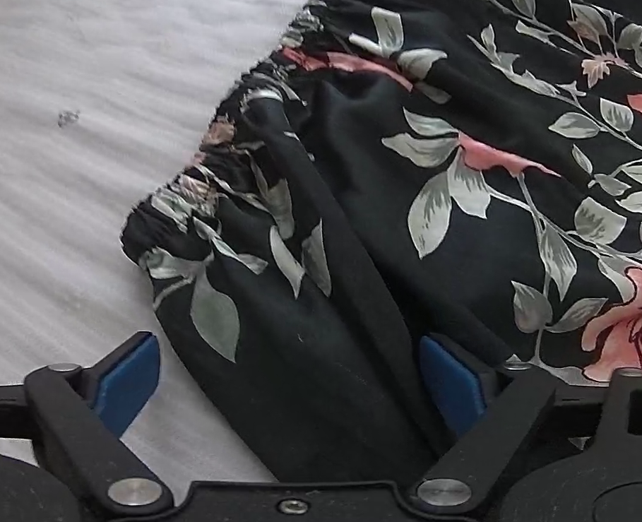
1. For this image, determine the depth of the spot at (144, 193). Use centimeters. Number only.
21.3
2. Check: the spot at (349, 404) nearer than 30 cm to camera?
yes
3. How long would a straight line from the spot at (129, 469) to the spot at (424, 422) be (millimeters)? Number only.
99
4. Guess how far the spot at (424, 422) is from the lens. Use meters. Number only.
0.146
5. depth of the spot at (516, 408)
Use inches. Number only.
3.3
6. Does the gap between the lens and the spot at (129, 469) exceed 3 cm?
yes
